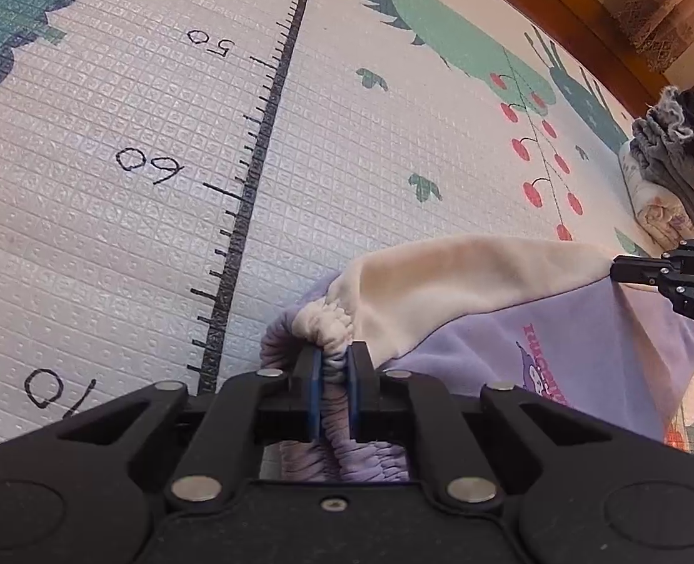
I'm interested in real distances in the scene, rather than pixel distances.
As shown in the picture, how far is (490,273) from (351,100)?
138mm

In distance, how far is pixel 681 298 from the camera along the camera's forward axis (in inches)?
11.01

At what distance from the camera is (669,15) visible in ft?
3.302

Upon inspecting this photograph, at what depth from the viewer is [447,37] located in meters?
0.423

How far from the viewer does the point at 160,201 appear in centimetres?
18.0

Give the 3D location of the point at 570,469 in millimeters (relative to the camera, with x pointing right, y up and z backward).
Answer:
(35, -30, -63)

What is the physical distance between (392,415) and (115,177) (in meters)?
0.147

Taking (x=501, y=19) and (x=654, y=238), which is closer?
(x=654, y=238)

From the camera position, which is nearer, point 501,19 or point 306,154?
point 306,154

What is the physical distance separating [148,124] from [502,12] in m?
0.635

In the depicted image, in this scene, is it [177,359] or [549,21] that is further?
[549,21]

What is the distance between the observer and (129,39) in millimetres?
204

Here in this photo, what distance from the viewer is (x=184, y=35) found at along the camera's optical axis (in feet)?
0.746

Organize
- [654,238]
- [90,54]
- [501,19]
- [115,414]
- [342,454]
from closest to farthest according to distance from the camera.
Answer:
[115,414], [342,454], [90,54], [654,238], [501,19]

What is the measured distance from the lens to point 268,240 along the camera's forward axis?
0.661 feet

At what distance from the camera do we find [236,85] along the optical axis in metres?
0.232

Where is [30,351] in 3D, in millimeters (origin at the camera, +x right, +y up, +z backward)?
(-105, -25, -129)

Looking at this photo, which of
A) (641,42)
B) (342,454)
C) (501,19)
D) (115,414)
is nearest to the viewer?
(115,414)

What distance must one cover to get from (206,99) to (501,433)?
0.679ft

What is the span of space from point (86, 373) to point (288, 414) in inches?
3.35

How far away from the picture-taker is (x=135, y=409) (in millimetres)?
86

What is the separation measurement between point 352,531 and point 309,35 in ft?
1.021

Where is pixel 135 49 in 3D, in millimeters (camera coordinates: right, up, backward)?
(-111, 121, -204)
